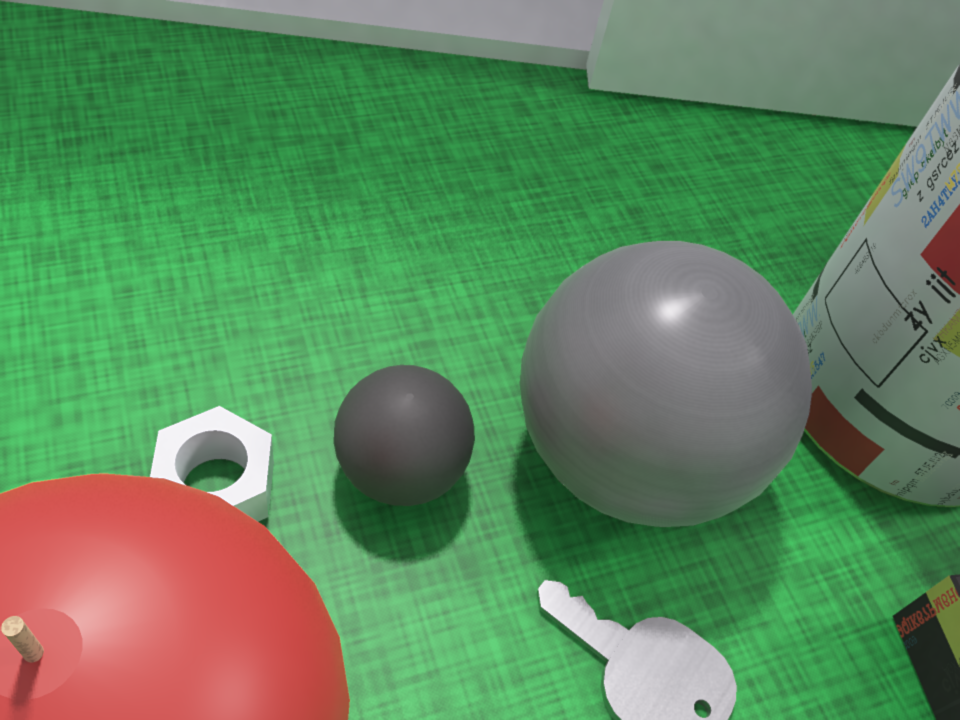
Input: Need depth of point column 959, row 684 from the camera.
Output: 8.0 inches
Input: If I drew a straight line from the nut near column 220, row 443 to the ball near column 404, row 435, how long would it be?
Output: 2.0 inches
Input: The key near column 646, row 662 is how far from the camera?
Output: 8.2 inches
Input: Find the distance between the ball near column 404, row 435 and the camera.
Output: 7.9 inches
